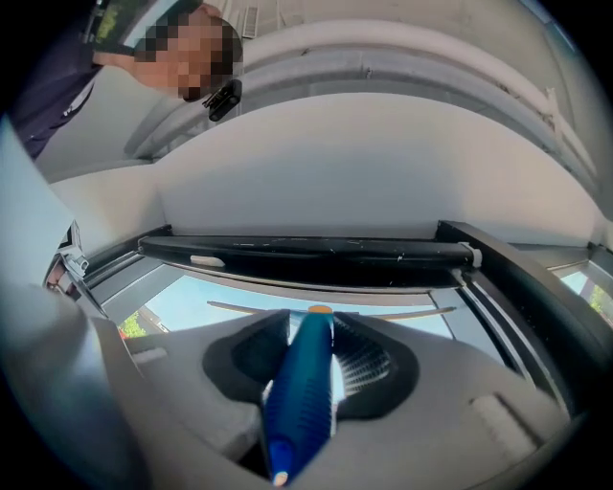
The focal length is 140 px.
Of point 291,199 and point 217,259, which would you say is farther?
point 291,199

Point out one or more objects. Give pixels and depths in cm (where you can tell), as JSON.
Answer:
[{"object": "handle", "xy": [301, 403]}, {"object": "rail", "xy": [307, 256], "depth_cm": 18.1}]

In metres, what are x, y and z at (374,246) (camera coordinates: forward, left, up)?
(0.173, -0.078, -0.004)

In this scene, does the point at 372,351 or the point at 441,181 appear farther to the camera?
the point at 441,181

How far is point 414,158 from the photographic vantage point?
0.215 m

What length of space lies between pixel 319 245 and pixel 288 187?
167 mm

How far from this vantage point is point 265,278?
0.601 ft

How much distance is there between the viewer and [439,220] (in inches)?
9.61

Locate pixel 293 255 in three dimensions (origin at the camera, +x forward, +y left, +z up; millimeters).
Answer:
(186, 23, -15)

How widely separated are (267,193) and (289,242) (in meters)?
0.163

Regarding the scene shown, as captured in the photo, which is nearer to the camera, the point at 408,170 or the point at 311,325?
the point at 311,325

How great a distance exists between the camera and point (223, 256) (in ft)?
0.675

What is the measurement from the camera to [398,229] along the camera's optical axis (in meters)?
0.272

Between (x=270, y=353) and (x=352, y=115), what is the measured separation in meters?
0.350

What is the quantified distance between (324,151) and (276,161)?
100 millimetres

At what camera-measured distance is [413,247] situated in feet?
0.530

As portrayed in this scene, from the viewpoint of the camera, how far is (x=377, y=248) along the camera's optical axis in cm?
16.9

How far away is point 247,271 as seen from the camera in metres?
0.194
